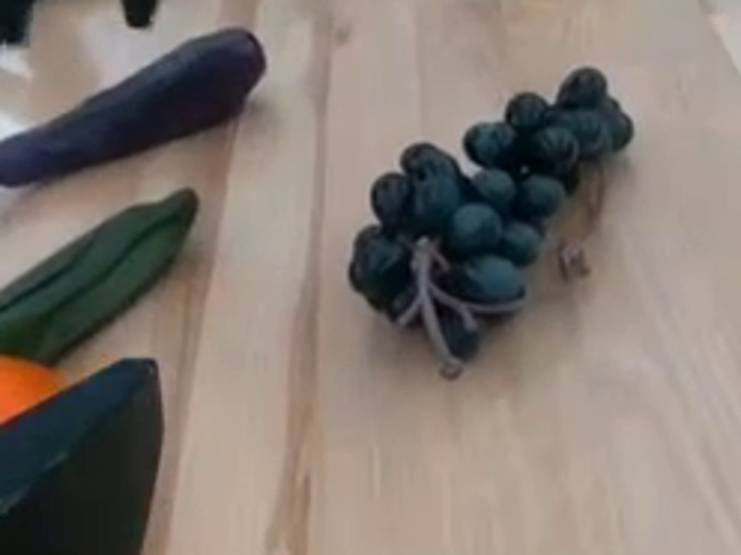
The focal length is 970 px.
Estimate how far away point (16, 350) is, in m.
0.364
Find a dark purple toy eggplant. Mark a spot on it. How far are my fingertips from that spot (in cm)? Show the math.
Where the fingertips would meet: pixel (462, 393), depth ~ 10.9 cm
Dark purple toy eggplant: pixel (180, 93), depth ~ 47.2 cm
Forward = object depth - fingertip depth = 47.2 - 10.9 = 36.3 cm
Right of the fingertips ~ -10.2 cm
Down from the fingertips ~ -8.5 cm
Total distance = sqrt(forward**2 + right**2 + down**2) = sqrt(36.3**2 + (-10.2)**2 + (-8.5)**2) = 38.7 cm
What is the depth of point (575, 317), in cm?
33.4
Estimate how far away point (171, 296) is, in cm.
39.5
